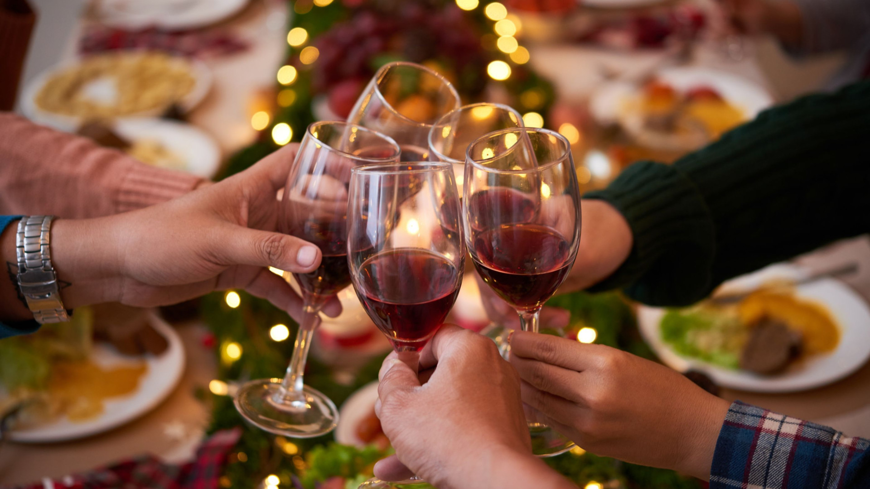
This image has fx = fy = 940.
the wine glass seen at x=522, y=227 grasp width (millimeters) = 71
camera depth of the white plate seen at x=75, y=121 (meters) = 1.136
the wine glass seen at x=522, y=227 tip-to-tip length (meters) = 0.201
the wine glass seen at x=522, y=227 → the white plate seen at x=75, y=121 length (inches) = 29.7
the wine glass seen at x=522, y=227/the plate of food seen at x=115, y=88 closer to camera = wine glass
